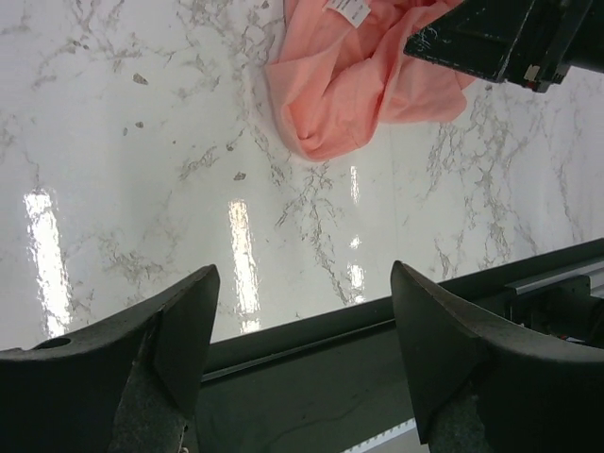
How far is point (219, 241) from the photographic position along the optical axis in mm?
312

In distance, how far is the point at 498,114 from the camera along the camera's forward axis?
18.27 inches

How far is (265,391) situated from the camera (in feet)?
1.108

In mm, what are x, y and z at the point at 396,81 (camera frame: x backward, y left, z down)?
(-362, -88, -144)

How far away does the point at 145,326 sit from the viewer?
8.5cm

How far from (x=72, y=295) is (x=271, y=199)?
17.0cm

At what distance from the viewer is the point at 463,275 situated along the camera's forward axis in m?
0.454

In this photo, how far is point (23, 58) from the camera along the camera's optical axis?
0.795 ft

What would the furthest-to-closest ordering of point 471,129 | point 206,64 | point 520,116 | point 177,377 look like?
point 520,116 > point 471,129 > point 206,64 > point 177,377

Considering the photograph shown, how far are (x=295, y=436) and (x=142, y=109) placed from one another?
32.0 centimetres

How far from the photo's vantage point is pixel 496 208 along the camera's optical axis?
1.558ft

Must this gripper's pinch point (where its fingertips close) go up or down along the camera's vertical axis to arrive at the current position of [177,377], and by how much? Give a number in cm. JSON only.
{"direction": "down", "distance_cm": 2.3}

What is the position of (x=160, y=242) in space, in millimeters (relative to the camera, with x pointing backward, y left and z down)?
(-290, 115, 11)

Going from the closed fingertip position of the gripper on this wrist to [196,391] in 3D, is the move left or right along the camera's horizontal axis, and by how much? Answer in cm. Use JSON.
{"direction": "left", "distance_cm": 3.5}

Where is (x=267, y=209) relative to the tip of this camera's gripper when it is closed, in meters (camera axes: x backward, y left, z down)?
(-0.181, 0.034, -0.034)

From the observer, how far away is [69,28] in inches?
9.95

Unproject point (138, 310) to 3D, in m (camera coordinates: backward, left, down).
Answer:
(-0.096, 0.044, 0.022)

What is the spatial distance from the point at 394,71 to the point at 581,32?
0.142m

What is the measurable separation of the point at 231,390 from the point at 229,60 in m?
0.282

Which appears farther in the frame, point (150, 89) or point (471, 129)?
point (471, 129)

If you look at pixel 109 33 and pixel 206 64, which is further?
pixel 206 64

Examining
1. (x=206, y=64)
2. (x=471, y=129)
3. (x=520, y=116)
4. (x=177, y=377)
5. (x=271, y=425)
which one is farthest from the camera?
(x=520, y=116)

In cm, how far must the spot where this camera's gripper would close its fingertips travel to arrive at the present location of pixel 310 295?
21.3

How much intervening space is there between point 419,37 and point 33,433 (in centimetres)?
29.8

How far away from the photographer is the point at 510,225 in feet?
1.607

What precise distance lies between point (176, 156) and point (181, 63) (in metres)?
0.072

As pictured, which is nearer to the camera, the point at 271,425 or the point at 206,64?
the point at 206,64
